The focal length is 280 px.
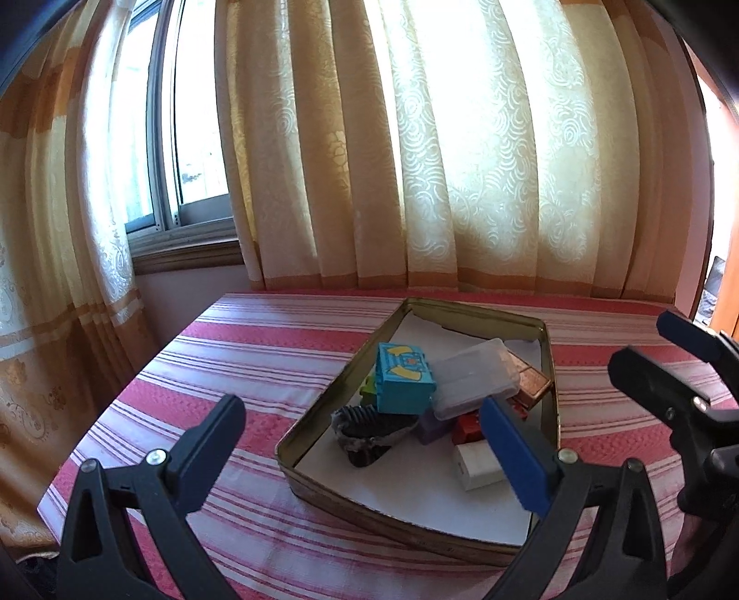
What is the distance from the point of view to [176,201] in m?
0.643

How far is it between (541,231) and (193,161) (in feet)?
2.900

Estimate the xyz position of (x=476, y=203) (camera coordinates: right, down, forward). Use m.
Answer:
(0.202, -0.197, 0.441)

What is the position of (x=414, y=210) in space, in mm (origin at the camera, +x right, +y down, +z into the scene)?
(86, -171, 430)

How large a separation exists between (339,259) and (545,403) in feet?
1.322

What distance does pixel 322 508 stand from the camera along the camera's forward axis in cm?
17.4

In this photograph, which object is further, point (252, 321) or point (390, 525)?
point (252, 321)

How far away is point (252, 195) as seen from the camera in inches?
18.62

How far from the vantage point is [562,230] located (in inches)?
16.24

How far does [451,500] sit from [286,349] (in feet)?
0.928

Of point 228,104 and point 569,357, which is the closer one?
point 569,357

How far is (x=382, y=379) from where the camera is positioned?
203 millimetres

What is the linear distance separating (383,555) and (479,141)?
54.5 cm

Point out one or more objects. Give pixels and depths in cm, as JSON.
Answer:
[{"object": "white block", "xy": [476, 464], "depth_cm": 17.7}, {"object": "red block", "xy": [468, 427], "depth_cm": 20.1}, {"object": "teal brick", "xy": [404, 381], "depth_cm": 19.8}]

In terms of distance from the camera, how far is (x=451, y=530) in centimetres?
15.0

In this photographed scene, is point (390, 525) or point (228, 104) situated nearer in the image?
point (390, 525)

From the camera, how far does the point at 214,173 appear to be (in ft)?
2.073

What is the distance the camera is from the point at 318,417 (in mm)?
223
